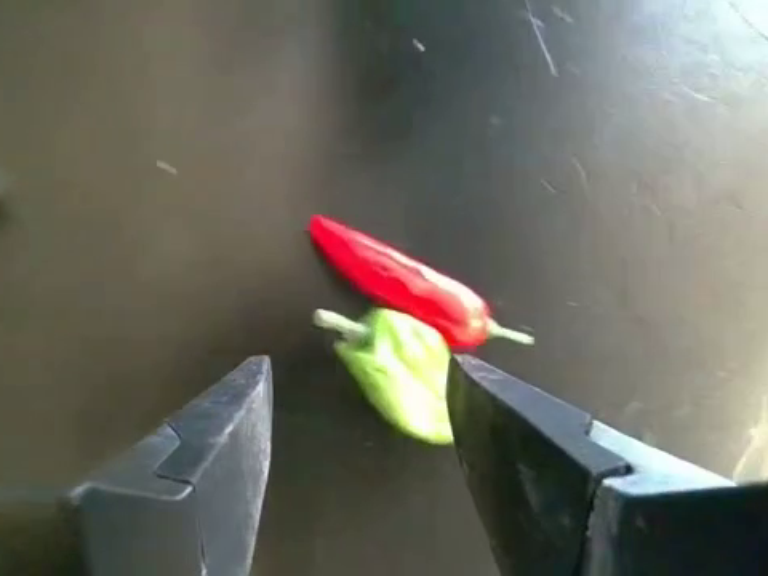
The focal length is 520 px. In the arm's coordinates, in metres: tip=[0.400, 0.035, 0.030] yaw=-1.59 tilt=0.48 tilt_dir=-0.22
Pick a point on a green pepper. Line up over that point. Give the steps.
Green pepper: at (396, 372)
Going straight down, the gripper lands at: (355, 373)
Error right in the image ≈ 0.010 m
Error up in the image ≈ 0.001 m
Image right, in the arm's axes = (cos(yaw), sin(yaw)) = (cos(-1.59), sin(-1.59)) = (-0.019, -1.000)
Image up, in the arm's axes = (-sin(yaw), cos(yaw)) = (1.000, -0.019)
Move = error right × image right + error up × image up = 0.010 × (-0.019, -1.000) + 0.001 × (1.000, -0.019) = (0.001, -0.010) m
New position = tip + move = (0.400, 0.035) + (0.001, -0.010) = (0.401, 0.025) m
Length of the move = √(0.001² + (-0.010)²) = 0.010 m
Already lined up (within 0.02 m)? 0.010 < 0.02, so yes
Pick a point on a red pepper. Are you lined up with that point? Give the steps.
Red pepper: at (399, 280)
Going straight down, the gripper lands at: (355, 373)
Error right in the image ≈ 0.013 m
Error up in the image ≈ 0.024 m
Image right, in the arm's axes = (cos(yaw), sin(yaw)) = (cos(-1.59), sin(-1.59)) = (-0.019, -1.000)
Image up, in the arm's axes = (-sin(yaw), cos(yaw)) = (1.000, -0.019)
Move = error right × image right + error up × image up = 0.013 × (-0.019, -1.000) + 0.024 × (1.000, -0.019) = (0.024, -0.013) m
New position = tip + move = (0.400, 0.035) + (0.024, -0.013) = (0.424, 0.022) m
Length of the move = √(0.024² + (-0.013)²) = 0.027 m
Lined up (within 0.02 m)? 0.027 ≥ 0.02, so no
